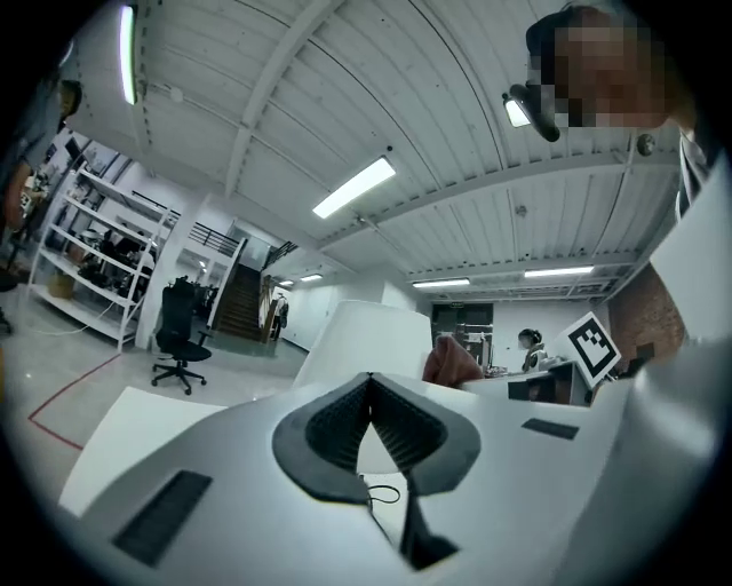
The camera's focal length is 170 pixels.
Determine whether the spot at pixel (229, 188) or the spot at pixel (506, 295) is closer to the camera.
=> The spot at pixel (229, 188).
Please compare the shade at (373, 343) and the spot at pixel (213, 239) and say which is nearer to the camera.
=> The shade at (373, 343).
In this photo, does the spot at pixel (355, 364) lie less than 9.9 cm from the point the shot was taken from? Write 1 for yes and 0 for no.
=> 0
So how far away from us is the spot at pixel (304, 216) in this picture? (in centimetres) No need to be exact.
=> Approximately 286 cm.
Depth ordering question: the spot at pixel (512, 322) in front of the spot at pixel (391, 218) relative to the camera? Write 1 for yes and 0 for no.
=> 0
